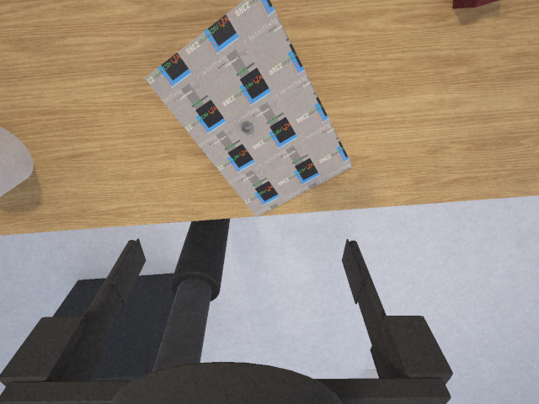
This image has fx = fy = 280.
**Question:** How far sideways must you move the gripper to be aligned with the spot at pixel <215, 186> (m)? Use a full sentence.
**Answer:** Compared with the fingertips, the spot at pixel <215, 186> sits off to the side by 0.06 meters left.

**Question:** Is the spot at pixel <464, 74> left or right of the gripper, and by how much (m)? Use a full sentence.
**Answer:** The sideways correction needed to align the end effector with the spot at pixel <464, 74> is 0.26 meters right.

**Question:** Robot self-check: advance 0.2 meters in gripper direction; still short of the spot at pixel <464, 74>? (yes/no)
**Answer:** yes

